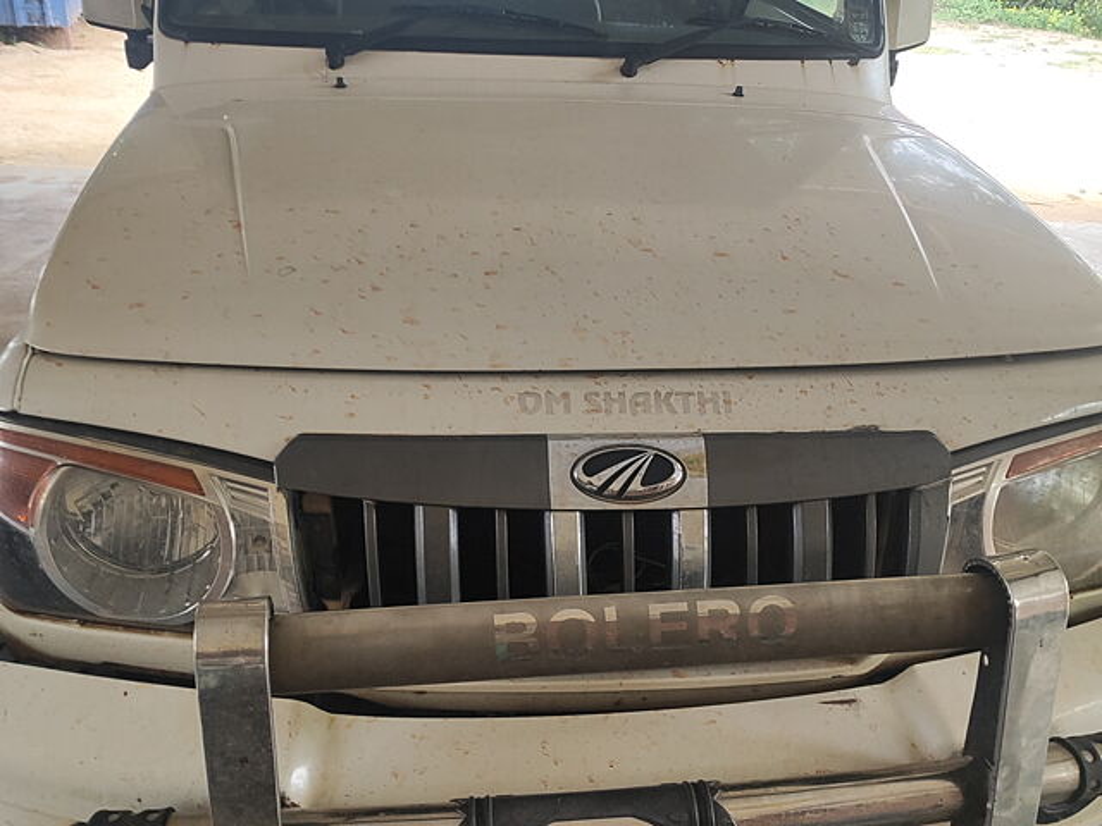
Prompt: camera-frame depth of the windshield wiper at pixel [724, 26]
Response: Relative to the camera, the windshield wiper at pixel [724, 26] sits at a depth of 2.565 m.

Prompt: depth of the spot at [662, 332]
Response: Relative to the camera, the spot at [662, 332] sits at a depth of 1.864 m.

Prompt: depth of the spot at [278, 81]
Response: Relative to the camera, the spot at [278, 81] sits at a depth of 2.495 m.

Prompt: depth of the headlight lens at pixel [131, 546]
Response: Relative to the camera, the headlight lens at pixel [131, 546] sits at a depth of 1.831 m.

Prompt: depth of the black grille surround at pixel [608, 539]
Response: Relative to the camera, the black grille surround at pixel [608, 539] sits at a depth of 1.849 m.

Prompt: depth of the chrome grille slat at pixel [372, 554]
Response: Relative to the camera, the chrome grille slat at pixel [372, 554] sits at a depth of 1.813 m.

